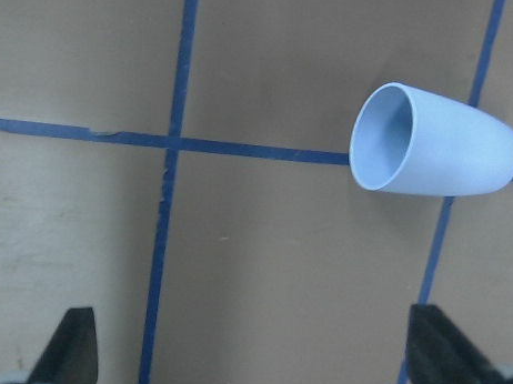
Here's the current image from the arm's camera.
the cup forward distance from tips along the tool axis - 19 centimeters
lateral correction for the cup - Right
